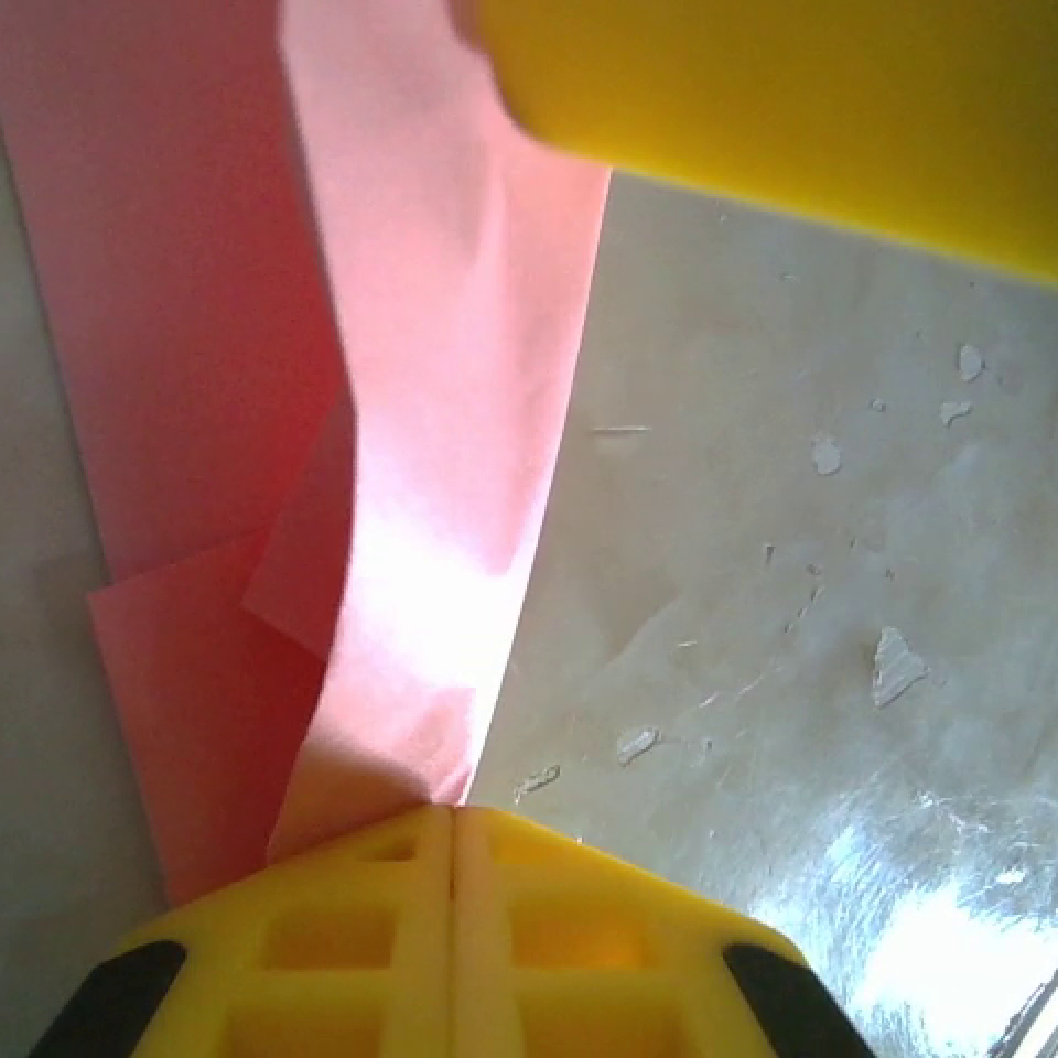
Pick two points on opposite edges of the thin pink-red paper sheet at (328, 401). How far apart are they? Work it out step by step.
True size ≈ 4.9 cm
Endpoints: (83, 450), (574, 354)
Apparent size = √((574 − 83)² + (450 − 354)²) = 500 px
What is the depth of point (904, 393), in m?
0.144
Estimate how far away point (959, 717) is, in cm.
16.3
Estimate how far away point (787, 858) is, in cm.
13.4
